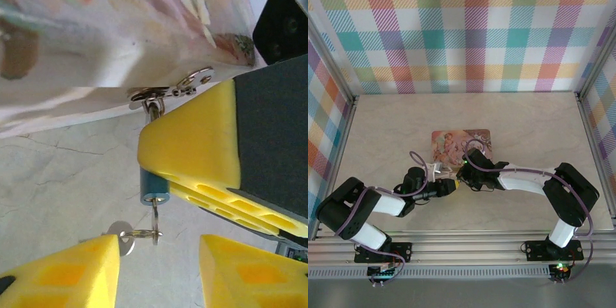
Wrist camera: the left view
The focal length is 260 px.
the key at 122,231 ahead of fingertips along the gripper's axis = 4.6 cm.
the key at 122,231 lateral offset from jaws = Left 2.1 cm.
